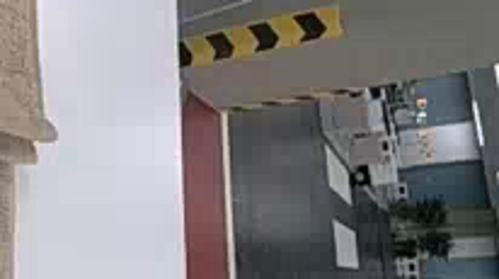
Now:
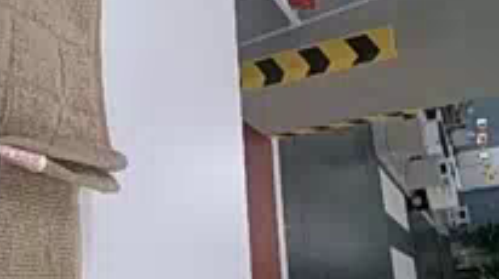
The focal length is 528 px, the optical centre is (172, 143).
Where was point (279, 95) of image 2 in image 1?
[229, 70]
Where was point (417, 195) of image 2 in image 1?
[360, 171]
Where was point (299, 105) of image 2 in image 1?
[248, 80]
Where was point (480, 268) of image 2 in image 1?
[416, 240]
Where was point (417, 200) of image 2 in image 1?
[360, 175]
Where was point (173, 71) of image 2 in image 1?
[111, 36]
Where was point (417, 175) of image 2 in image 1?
[361, 152]
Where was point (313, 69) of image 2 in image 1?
[262, 45]
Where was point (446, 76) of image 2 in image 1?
[388, 56]
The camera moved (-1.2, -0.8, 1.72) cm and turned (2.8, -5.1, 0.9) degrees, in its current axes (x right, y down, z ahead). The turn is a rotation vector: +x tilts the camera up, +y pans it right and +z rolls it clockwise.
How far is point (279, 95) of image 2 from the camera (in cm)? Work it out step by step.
Same point in image 1: (229, 70)
Lens distortion: small
Without the rotation = (229, 70) rotated by (-2.8, 5.1, -0.9) degrees = (276, 94)
Disparity in x = 276 - 279 = -3 px, too small to triangulate
Depth ≈ 240.0 cm
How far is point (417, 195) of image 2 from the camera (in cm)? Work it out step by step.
Same point in image 1: (360, 171)
Lens distortion: small
Without the rotation = (360, 171) rotated by (-2.8, 5.1, -0.9) degrees = (416, 195)
Disparity in x = 416 - 417 = -1 px, too small to triangulate
Depth ≈ 836.8 cm
